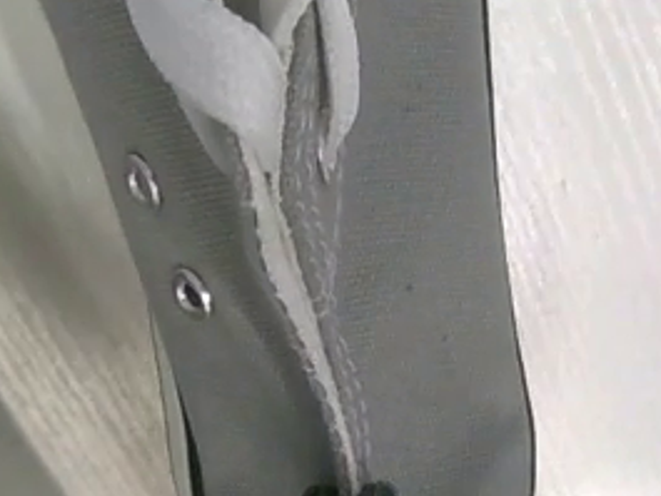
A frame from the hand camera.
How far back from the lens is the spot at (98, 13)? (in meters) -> 0.160 m
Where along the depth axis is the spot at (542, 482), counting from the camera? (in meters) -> 0.233 m
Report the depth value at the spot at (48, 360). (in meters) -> 0.201 m
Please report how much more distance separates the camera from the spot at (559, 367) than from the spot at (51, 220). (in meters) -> 0.032 m
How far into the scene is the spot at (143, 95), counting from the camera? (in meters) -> 0.156 m
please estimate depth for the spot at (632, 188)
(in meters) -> 0.219 m
